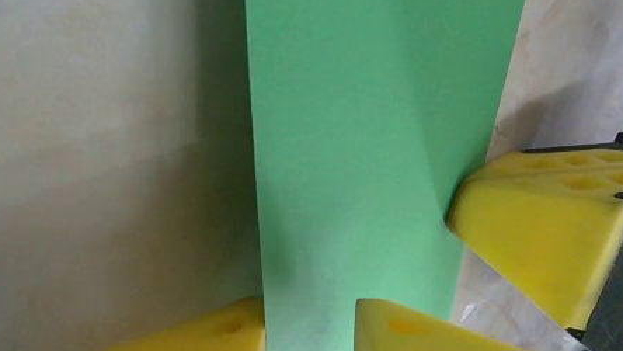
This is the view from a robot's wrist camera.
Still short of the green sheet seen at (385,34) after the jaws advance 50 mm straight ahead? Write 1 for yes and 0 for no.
0
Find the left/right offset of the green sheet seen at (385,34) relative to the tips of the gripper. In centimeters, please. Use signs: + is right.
1.3
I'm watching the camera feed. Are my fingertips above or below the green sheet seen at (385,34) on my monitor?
below
